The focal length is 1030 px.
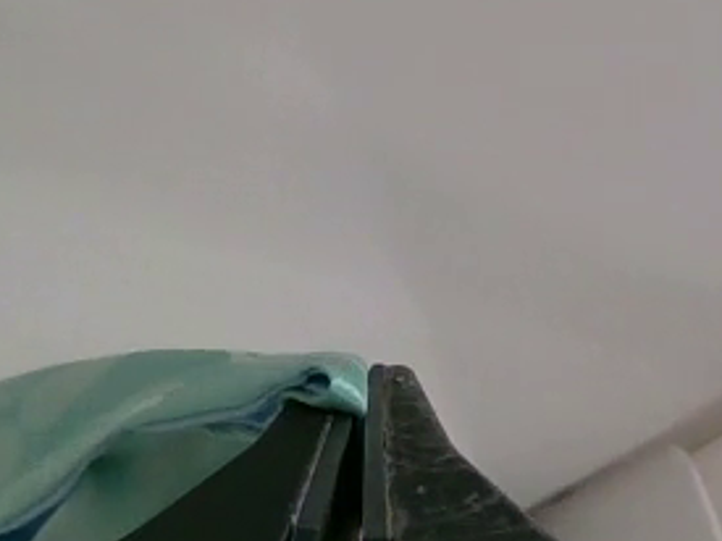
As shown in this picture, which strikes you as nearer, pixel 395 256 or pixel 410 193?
pixel 410 193

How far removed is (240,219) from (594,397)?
1.138 ft

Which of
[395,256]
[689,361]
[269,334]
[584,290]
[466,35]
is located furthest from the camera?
[689,361]

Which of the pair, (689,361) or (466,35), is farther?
(689,361)

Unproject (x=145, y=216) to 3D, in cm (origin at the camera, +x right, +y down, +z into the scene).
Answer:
(-8.5, -2.1, 41.0)

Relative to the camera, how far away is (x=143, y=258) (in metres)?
0.433

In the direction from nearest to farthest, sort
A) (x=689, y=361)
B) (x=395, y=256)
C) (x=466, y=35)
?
(x=466, y=35) → (x=395, y=256) → (x=689, y=361)

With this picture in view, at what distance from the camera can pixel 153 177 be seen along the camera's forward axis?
390mm

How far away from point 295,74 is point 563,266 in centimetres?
21.4

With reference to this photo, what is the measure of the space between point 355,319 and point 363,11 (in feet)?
0.682

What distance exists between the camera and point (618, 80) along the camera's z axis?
40.5 cm

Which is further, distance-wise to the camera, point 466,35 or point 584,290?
point 584,290

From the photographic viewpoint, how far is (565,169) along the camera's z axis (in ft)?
1.477

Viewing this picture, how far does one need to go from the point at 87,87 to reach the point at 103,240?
0.087 m

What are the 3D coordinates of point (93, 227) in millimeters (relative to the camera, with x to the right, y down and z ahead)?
(-105, -17, 408)

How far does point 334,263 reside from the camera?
472 millimetres

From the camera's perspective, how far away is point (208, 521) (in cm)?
8.8

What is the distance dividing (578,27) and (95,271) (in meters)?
0.218

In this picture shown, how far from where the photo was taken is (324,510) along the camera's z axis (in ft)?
0.316

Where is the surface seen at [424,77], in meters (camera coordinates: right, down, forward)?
(0.024, -0.071, 0.379)

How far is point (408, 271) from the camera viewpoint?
492mm

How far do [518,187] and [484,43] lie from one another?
9.9cm

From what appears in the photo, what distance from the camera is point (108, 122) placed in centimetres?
36.0
